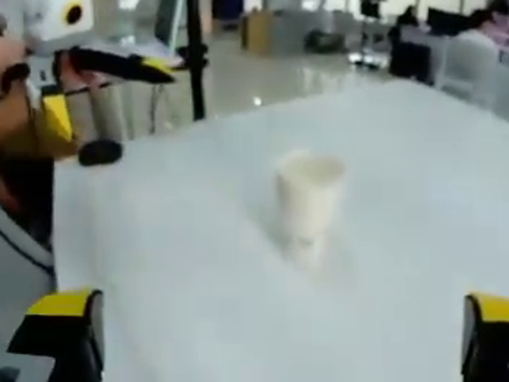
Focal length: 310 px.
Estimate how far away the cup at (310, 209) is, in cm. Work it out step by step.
Real span ≈ 5.9 cm
Edges: (280, 205), (335, 213)
Apparent span = √((335 - 280)² + (213 - 205)²) = 56 px
Depth = focal length · real span / apparent span = 310 · 5.9 / 56 = 32.7 cm
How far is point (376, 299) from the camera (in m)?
0.295
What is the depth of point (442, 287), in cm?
30.2
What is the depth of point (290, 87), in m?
3.857
